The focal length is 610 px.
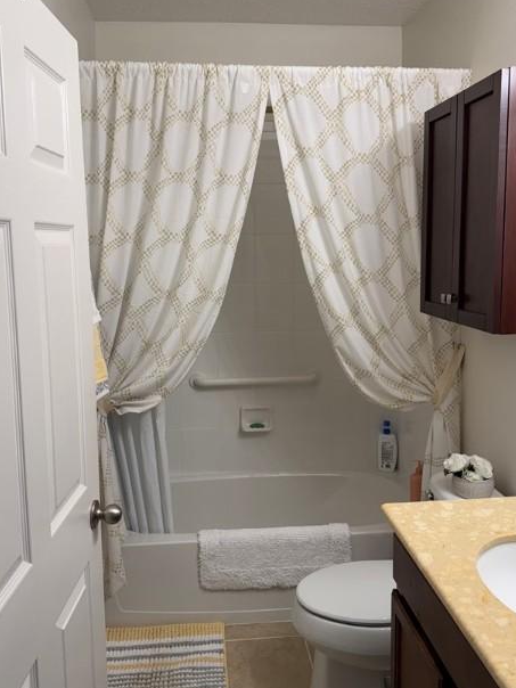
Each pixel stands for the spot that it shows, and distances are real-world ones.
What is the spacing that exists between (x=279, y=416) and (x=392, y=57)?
196cm

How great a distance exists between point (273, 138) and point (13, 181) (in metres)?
2.34

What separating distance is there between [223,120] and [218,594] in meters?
1.88

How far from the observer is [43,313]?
3.78ft

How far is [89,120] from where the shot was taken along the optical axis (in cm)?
215

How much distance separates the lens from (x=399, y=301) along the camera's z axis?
2.36 metres

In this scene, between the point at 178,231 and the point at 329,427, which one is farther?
the point at 329,427

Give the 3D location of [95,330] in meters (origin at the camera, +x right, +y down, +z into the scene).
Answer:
(-0.47, -0.04, 1.75)

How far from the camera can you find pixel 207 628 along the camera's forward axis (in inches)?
101

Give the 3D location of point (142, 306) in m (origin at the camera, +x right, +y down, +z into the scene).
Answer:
(-0.43, -0.14, 2.26)

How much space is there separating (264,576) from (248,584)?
0.07 m

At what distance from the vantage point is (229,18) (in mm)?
2800

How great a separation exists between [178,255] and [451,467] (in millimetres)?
1197

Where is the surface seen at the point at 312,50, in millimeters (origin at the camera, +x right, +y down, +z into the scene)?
(267, -1432, 2922)

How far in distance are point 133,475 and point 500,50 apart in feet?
6.74

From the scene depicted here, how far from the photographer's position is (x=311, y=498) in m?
3.51

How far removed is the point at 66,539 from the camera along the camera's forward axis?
4.22 ft

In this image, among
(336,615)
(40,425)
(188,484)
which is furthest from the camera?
(188,484)

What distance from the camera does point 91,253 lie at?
2232 millimetres

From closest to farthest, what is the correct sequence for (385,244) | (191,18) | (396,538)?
(396,538) < (385,244) < (191,18)

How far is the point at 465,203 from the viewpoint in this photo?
6.20ft

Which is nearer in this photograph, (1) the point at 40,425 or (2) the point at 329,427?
(1) the point at 40,425

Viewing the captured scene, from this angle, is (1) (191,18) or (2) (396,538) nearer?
(2) (396,538)
